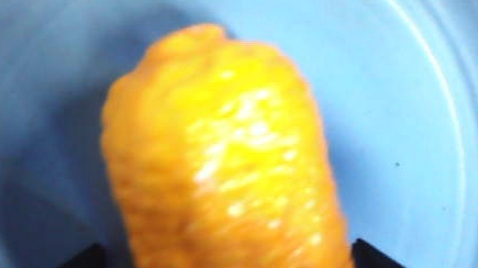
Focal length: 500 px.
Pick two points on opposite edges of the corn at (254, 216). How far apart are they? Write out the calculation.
Actual size ≈ 4.4 cm
Opposite edges: (129, 246), (337, 198)
Size in the image = sqrt((337 - 129)^2 + (246 - 198)^2) = 213 px
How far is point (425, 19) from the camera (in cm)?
15.7
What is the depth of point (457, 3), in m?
0.157
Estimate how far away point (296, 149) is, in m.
0.098
